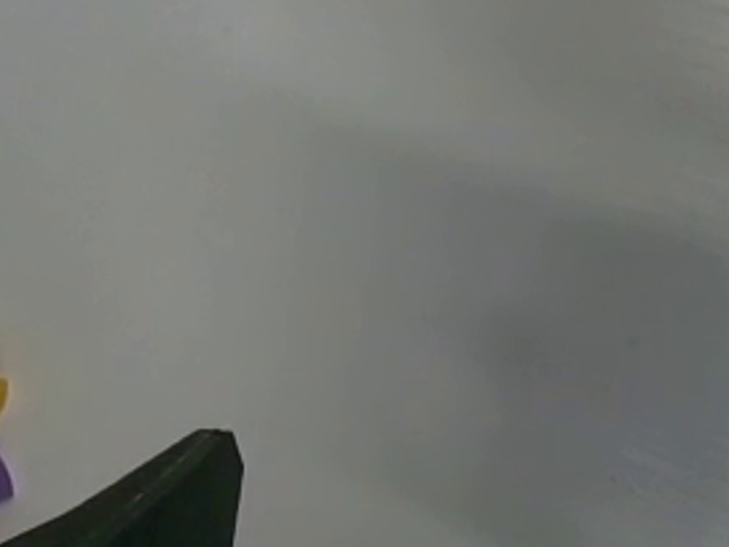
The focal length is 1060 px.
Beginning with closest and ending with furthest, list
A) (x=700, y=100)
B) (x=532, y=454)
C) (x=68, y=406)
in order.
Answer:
(x=700, y=100)
(x=532, y=454)
(x=68, y=406)

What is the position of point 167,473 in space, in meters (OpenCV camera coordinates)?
(-0.023, 0.024, 0.128)

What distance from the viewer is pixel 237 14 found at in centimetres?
27.3

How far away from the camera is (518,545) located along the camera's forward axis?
26.4cm

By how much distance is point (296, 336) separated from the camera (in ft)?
0.927

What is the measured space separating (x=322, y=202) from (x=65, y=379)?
0.336 feet

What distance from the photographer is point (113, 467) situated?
31.9 cm

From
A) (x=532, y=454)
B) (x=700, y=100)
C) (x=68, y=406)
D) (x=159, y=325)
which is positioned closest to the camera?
(x=700, y=100)

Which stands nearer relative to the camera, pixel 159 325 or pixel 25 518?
pixel 159 325

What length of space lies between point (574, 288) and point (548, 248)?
1.1cm

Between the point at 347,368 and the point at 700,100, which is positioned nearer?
the point at 700,100

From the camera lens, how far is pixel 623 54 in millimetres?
231

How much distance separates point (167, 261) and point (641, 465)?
0.454 feet

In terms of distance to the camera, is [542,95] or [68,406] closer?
[542,95]

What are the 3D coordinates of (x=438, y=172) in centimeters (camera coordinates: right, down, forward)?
(1.8, -2.4, 25.6)

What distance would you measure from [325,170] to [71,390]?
0.109 metres

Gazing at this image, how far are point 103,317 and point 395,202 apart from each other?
0.322 ft

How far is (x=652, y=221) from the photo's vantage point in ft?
0.770

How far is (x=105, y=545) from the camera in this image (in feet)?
0.341

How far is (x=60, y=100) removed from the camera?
0.303 meters

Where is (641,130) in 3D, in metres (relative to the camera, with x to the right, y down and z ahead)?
(0.062, -0.032, 0.232)

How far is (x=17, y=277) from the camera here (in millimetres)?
321

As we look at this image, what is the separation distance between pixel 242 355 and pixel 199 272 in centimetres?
2.5
